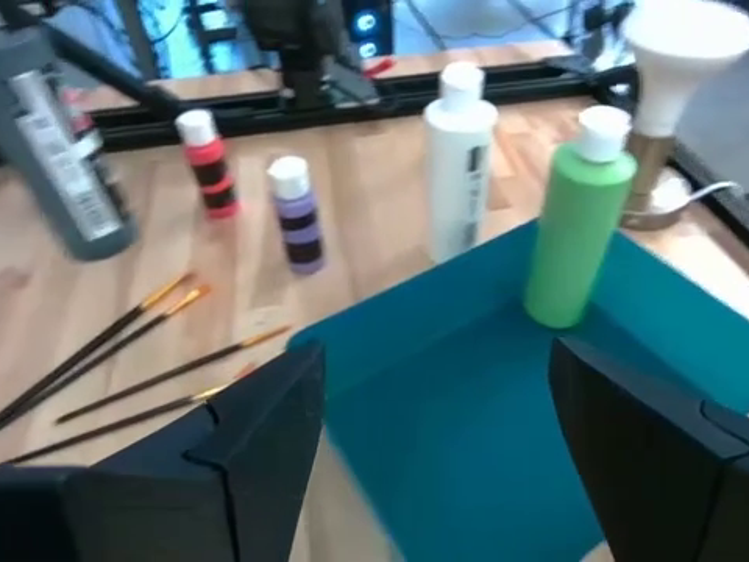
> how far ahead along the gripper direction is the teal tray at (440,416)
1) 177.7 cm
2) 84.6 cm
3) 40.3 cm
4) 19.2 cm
4) 19.2 cm
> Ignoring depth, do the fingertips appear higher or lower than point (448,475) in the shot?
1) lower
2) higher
2) higher
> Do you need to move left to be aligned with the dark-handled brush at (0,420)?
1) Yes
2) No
1) Yes
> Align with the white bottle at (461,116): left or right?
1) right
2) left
1) right
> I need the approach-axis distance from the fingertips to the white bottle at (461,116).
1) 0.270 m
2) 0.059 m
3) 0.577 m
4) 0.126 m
1) 0.270 m
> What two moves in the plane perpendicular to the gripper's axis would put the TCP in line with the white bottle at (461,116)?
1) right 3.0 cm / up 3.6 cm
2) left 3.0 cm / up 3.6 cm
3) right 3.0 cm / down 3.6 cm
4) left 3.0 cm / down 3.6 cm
1) right 3.0 cm / up 3.6 cm
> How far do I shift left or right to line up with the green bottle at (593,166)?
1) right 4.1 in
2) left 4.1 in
1) right 4.1 in
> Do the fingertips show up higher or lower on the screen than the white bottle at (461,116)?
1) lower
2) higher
1) lower
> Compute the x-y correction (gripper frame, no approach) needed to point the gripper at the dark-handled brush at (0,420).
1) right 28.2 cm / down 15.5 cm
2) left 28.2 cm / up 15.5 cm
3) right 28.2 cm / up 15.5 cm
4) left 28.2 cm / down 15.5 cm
4) left 28.2 cm / down 15.5 cm
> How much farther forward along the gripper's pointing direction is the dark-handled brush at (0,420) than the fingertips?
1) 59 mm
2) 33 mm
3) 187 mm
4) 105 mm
3) 187 mm
